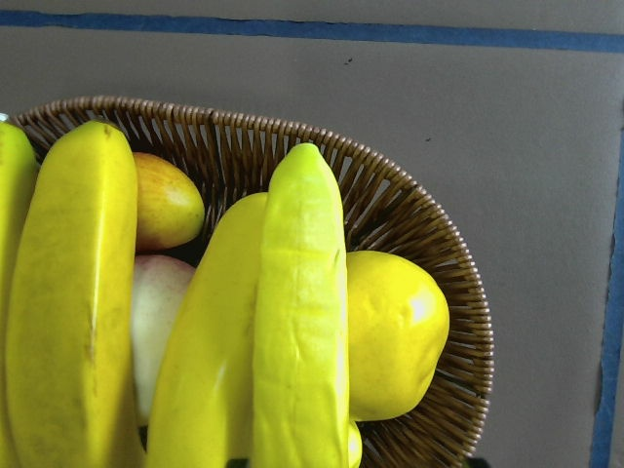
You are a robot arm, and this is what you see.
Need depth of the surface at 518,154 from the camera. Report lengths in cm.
25.3
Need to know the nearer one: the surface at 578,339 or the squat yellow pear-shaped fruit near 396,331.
squat yellow pear-shaped fruit near 396,331
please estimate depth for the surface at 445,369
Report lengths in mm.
230
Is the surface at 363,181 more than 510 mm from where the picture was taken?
Nope
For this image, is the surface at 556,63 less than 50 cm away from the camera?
Yep
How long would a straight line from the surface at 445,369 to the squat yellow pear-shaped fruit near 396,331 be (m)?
0.062
